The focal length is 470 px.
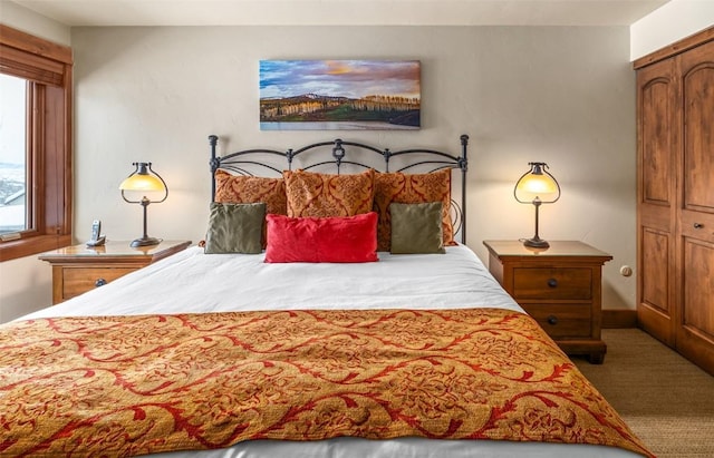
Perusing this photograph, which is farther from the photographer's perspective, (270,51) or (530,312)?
(270,51)

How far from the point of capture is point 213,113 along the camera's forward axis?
11.2 feet

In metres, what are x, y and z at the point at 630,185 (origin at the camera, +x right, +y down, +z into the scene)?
(1.97, -0.31, 3.39)

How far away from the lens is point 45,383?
1.05 metres

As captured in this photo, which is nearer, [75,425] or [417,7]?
[75,425]

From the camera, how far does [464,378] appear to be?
1066mm

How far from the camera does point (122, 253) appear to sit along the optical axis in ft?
9.48

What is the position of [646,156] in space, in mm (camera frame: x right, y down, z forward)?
(2007, -503, 3270)

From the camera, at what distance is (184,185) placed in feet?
11.3

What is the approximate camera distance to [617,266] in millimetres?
3441

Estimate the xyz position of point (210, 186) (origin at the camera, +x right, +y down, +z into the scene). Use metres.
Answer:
(-1.07, -0.31, 3.44)

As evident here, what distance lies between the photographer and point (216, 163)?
11.0 feet

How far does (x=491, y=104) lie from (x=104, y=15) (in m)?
2.73

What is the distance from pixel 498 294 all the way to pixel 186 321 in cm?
116

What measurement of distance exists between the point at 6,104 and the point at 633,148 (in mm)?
4343

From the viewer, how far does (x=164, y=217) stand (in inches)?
137

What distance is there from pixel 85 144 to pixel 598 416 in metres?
3.64

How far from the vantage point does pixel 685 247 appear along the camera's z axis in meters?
2.90

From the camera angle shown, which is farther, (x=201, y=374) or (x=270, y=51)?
(x=270, y=51)

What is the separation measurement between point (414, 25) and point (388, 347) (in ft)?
8.95

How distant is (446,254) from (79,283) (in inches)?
86.7

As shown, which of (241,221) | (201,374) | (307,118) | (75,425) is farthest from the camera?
(307,118)

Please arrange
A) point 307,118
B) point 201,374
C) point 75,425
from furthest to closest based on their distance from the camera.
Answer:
point 307,118 → point 201,374 → point 75,425
